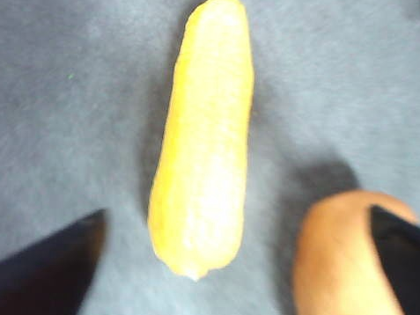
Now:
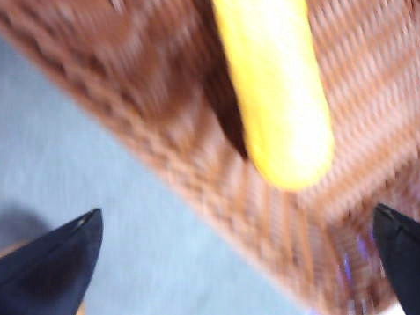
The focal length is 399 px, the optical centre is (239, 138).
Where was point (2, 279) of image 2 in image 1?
on the gripper
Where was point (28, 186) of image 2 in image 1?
[350, 134]
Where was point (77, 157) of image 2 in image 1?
[399, 116]
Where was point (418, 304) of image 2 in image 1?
on the gripper
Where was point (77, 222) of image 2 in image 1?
on the gripper
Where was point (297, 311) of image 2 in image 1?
out of view
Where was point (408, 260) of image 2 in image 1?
on the gripper
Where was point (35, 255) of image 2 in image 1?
on the gripper
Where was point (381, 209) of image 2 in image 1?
on the gripper
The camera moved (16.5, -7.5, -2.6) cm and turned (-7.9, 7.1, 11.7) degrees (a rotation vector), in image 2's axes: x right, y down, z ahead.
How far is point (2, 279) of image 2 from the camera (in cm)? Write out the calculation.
In image 1: it moves with the camera, so can't triangulate
Estimated depth: about 8.7 cm
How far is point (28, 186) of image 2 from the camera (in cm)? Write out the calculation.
In image 1: (350, 134)
Lens distortion: small
Corrected for the turn = (350, 134) rotated by (7.9, -7.1, -11.7) degrees = (291, 62)
Disparity in x = 291 - 28 = 263 px
Pixels from centre = 291 - 239 = 52 px
Depth = (focal length * move right - pixels from centre * move ahead) / disparity = (399 * 16.5 - 52 * (-2.6)) / 263 = (6583.5 - (-135.2)) / 263 = 6718.7 / 263 = 25.5 cm
